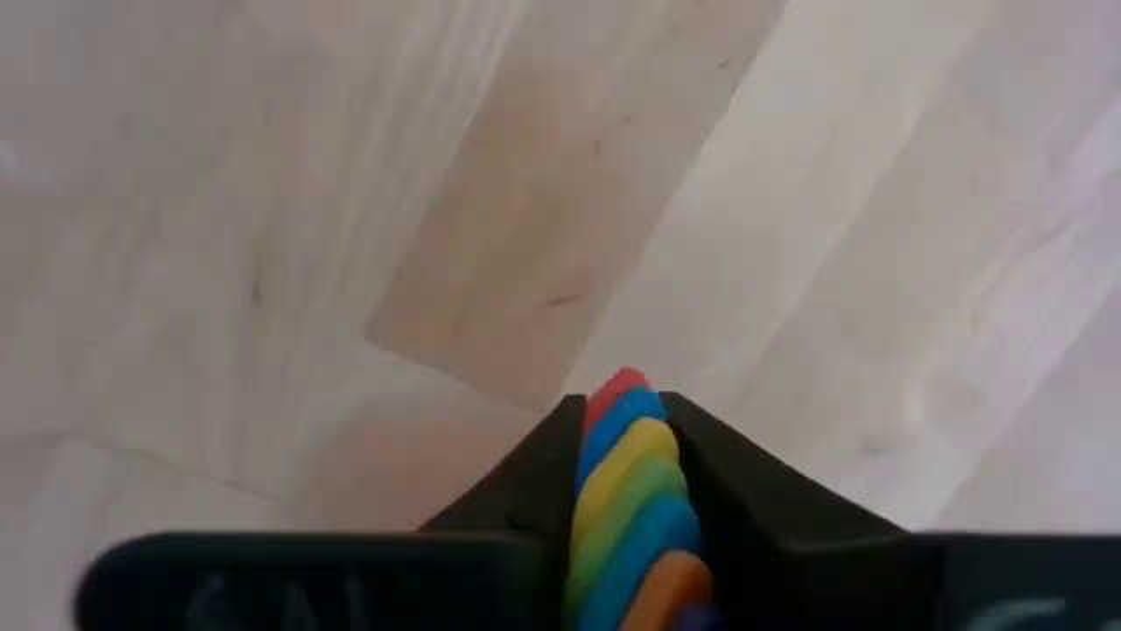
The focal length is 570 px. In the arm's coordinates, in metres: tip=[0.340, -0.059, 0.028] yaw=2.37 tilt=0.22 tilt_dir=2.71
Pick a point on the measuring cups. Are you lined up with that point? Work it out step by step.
Measuring cups: pixel (634, 500)
Going straight down, the gripper lands at: (577, 355)
Error right in the image ≈ -0.008 m, after correcting for the viewing angle (in raw pixels, the point is right of the landing spot)
Error up in the image ≈ 0.004 m
Image right, in the arm's axes = (cos(yaw), sin(yaw)) = (cos(2.37), sin(2.37)) = (-0.717, 0.697)
Image up, in the arm's axes = (-sin(yaw), cos(yaw)) = (-0.697, -0.717)
Move = error right · image right + error up · image up = -0.008 · (-0.717, 0.697) + 0.004 · (-0.697, -0.717) = (0.003, -0.008) m
Target = tip + move = (0.340, -0.059) + (0.003, -0.008) = (0.343, -0.067) m
Length of the move = √(0.003² + (-0.008)²) = 0.009 m
Lined up (within 0.02 m)? 0.009 < 0.02, so yes
